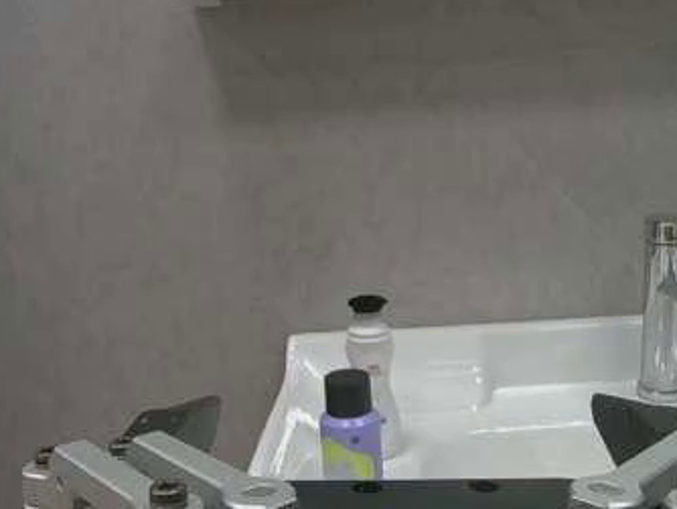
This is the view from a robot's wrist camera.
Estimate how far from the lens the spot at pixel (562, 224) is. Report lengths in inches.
33.7 in

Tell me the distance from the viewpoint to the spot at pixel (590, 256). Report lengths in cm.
86.0 cm

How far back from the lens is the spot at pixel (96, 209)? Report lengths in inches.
34.6 in

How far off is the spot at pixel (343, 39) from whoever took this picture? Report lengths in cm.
83.2 cm

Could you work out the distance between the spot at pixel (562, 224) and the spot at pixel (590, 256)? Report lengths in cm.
4.8 cm

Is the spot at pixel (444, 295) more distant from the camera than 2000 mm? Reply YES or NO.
NO

